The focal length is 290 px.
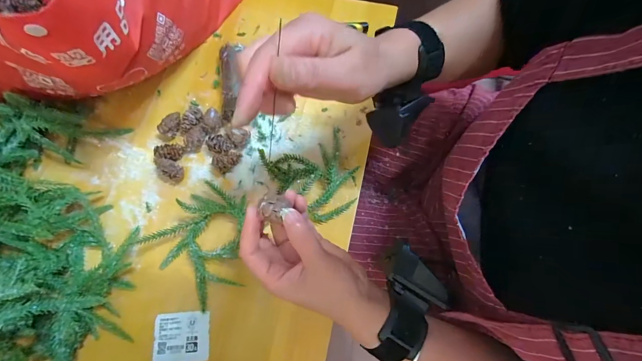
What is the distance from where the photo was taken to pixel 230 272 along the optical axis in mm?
338

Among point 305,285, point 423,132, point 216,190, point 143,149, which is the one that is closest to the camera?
point 305,285

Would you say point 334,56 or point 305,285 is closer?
point 334,56

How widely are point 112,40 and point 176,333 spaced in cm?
29.4

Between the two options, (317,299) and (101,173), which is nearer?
(317,299)

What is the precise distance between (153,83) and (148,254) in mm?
236

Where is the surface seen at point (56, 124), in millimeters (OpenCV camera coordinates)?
(-312, -66, 341)

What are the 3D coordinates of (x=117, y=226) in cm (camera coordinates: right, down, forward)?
(-24.4, 5.5, 34.8)

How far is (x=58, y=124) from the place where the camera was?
34.1cm

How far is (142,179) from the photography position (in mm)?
362

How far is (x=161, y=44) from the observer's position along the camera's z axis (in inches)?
12.99

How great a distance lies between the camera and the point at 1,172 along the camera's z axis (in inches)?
12.16

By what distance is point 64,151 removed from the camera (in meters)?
0.352

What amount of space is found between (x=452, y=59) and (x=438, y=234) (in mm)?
209

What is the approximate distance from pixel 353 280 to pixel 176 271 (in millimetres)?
209

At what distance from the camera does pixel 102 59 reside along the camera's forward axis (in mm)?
256

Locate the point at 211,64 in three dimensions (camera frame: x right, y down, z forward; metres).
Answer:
(-0.156, -0.165, 0.413)

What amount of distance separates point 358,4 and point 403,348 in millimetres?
461

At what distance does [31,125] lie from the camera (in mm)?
335

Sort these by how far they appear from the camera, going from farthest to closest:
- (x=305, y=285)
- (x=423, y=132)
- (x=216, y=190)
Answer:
1. (x=423, y=132)
2. (x=216, y=190)
3. (x=305, y=285)

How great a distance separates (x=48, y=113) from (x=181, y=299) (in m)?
0.269

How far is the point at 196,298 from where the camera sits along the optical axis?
32.2 centimetres

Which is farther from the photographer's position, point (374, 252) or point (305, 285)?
point (374, 252)
